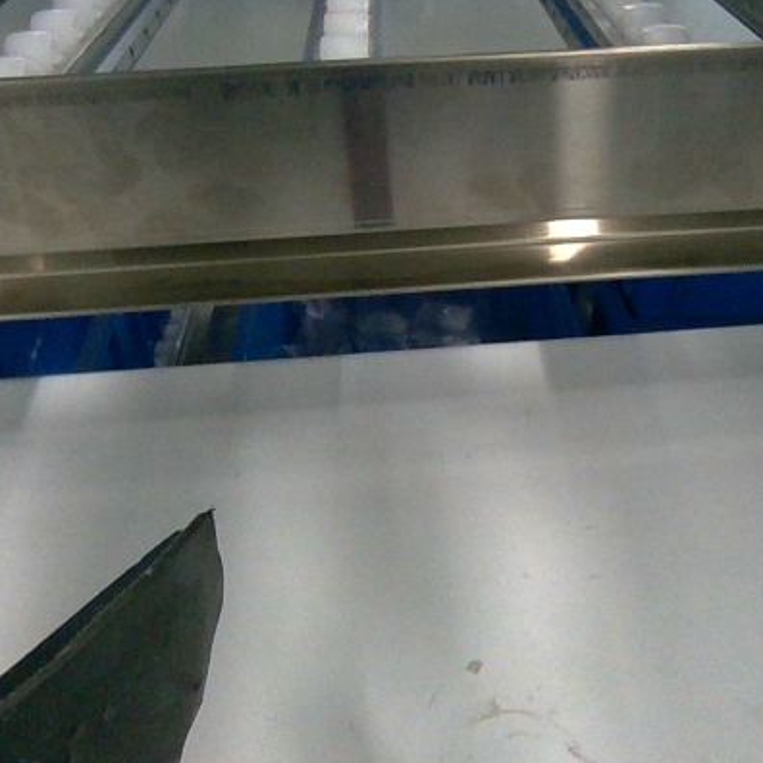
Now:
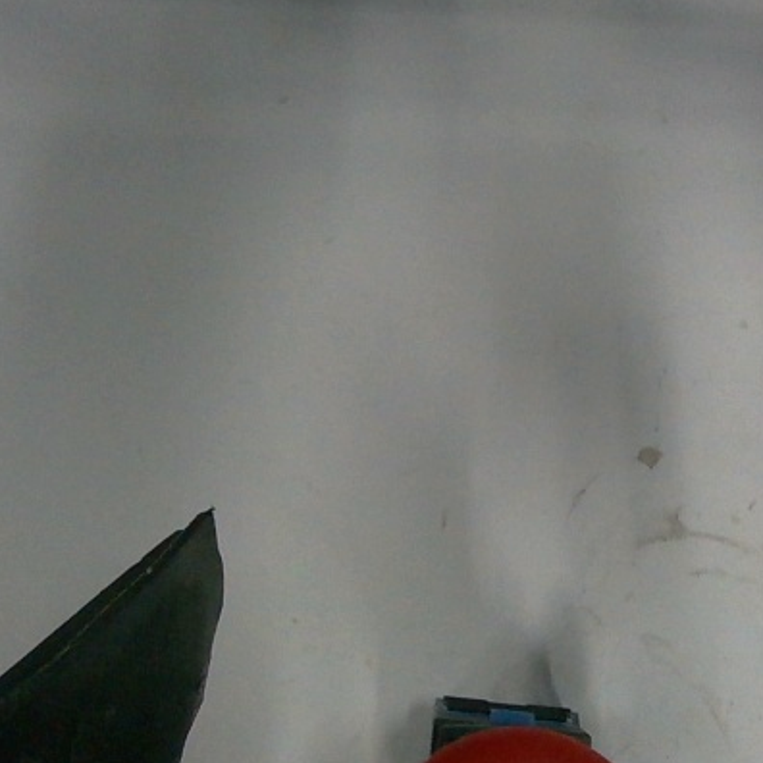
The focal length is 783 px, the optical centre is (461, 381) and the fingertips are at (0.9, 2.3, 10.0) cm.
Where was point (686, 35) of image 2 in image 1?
[478, 401]
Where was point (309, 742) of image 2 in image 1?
out of view
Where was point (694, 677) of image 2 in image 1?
out of view
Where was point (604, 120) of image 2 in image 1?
[433, 460]
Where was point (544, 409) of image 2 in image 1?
[408, 644]
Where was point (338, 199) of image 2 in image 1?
[273, 533]
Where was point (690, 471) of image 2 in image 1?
[500, 672]
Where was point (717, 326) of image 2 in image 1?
[510, 578]
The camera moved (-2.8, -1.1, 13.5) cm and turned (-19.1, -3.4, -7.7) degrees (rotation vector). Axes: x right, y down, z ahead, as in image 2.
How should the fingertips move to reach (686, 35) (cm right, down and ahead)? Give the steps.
In image 1: (478, 401)
Lens distortion: small
With the camera's turn undone = (478, 401) rotated by (19.1, 3.4, 7.7) degrees = (542, 138)
Parallax in x = 542 − 686 = -144 px
Pixels from centre = 542 − 461 = 81 px
Depth = (focal length × move right − pixels from centre × move ahead) / parallax = (783 × (-2.8) − 81 × 13.5) / (-144) = (-2192.4 − 1093.5) / (-144) = -3285.9 / (-144) = 22.8 cm
Right of the camera = (x − centre x) × depth / focal length = (686 − 461) × 22.8 / 783 = 6.6 cm
Down from the camera = (y − centre y) × depth / focal length = (35 − 381) × 22.8 / 783 = -10.1 cm
From the fingertips = (right, down, depth) − fingertips = (6.6, -10.1, 22.8) − (0.9, 2.3, 10.0) = (5.7, -12.4, 12.8) cm
Is that point where the fingertips would close? no
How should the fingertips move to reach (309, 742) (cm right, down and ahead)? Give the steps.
In image 1: out of view, so can't triangulate
Depth by eye ≈ 15.9 cm
Right of the camera = (x − centre x) × depth / focal length = (309 − 461) × 15.9 / 783 = -3.1 cm
Down from the camera = (y − centre y) × depth / focal length = (742 − 381) × 15.9 / 783 = 7.3 cm
From the fingertips = (right, down, depth) − fingertips = (-3.1, 7.3, 15.9) − (0.9, 2.3, 10.0) = (-4.0, 5.0, 5.9) cm
Is that point where the fingertips would close? no
